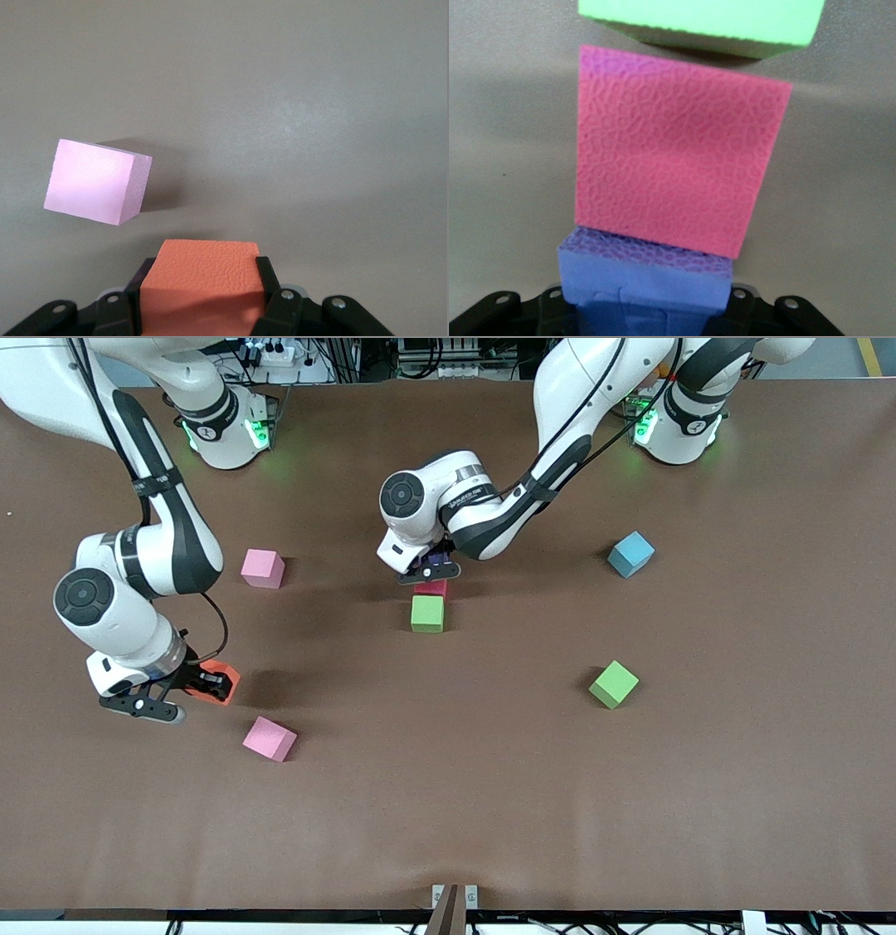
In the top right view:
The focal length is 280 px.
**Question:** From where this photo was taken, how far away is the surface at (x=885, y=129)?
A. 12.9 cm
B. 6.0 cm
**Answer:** A

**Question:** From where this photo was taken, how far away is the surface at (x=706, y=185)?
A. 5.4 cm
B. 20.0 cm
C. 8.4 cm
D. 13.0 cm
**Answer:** C

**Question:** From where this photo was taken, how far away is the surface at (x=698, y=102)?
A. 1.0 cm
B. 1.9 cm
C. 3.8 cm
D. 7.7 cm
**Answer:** D

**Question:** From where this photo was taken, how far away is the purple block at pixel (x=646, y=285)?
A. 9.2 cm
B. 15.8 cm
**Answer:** A

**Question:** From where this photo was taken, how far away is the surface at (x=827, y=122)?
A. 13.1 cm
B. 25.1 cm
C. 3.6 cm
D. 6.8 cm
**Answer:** A

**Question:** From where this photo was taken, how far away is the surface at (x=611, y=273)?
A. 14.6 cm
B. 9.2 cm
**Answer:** B

